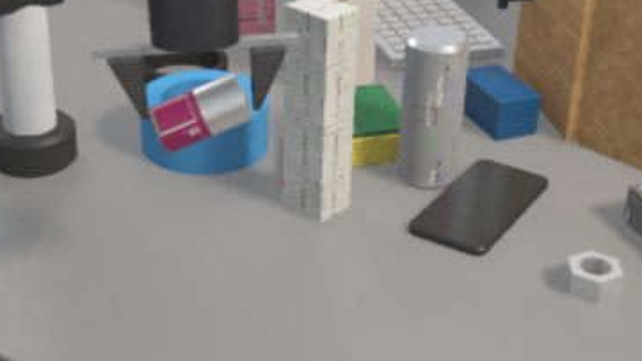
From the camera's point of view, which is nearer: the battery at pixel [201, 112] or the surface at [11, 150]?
Of the two, the battery at pixel [201, 112] and the surface at [11, 150], the one nearest the camera is the battery at pixel [201, 112].

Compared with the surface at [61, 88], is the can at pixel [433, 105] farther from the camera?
No.

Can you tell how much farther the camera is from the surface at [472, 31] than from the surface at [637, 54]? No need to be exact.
Along the optical axis, the surface at [472, 31] is offset behind the surface at [637, 54] by 0.27 metres.

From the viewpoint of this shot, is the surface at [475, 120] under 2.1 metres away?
Yes.

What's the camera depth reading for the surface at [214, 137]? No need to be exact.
The distance from the camera to the surface at [214, 137] is 1.05 metres.

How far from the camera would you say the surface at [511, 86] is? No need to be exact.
The camera sees the surface at [511, 86] at a depth of 1.15 metres.

